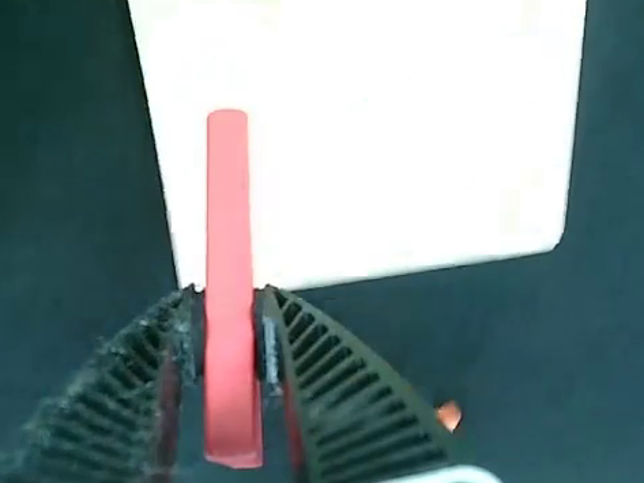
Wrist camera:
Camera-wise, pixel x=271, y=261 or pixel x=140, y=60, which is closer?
pixel x=140, y=60
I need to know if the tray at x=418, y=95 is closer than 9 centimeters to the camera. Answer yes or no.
no
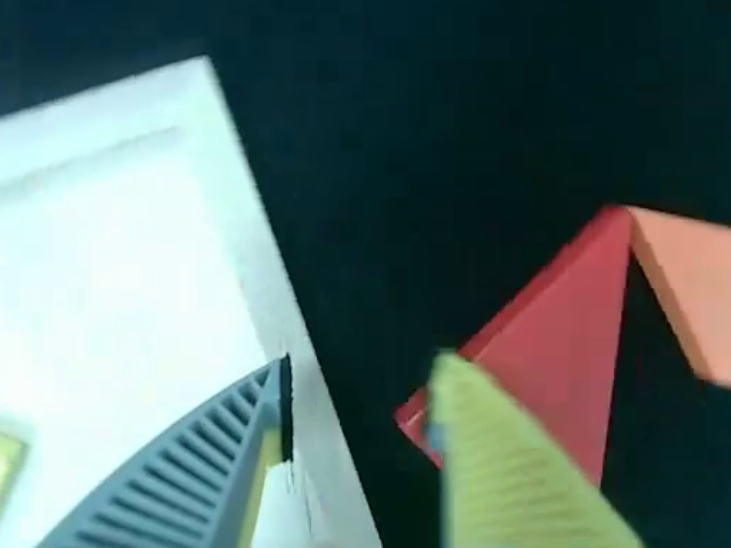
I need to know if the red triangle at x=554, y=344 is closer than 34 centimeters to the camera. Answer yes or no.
yes
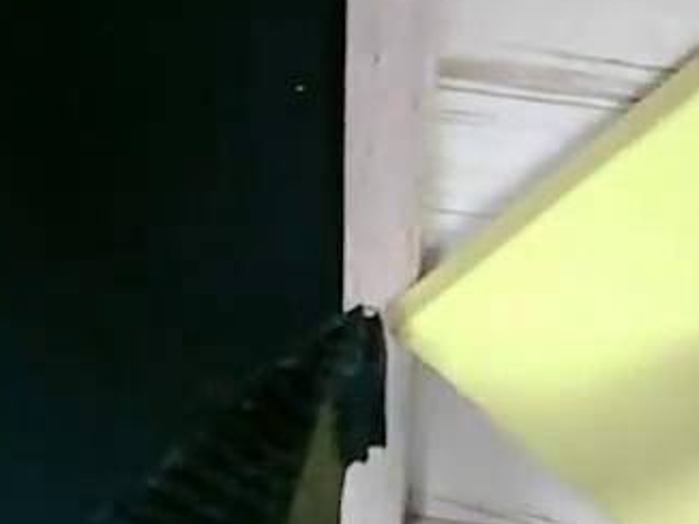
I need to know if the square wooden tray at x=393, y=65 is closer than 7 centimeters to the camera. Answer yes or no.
no
